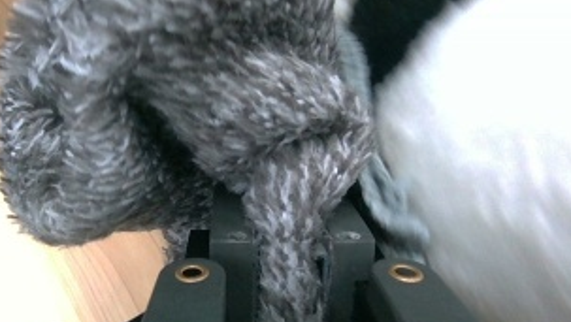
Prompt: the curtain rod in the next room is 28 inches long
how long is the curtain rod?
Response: 28 inches

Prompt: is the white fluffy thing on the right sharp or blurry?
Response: blurry, out of focus

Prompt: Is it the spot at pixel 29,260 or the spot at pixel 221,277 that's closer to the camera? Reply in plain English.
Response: That's the spot at pixel 221,277.

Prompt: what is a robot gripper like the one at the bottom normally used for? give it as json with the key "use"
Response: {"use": "grabbing and holding objects"}

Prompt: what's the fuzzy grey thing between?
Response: it's between the two black gripper fingers.

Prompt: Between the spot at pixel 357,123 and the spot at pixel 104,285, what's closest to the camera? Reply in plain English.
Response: The spot at pixel 357,123 is closer.

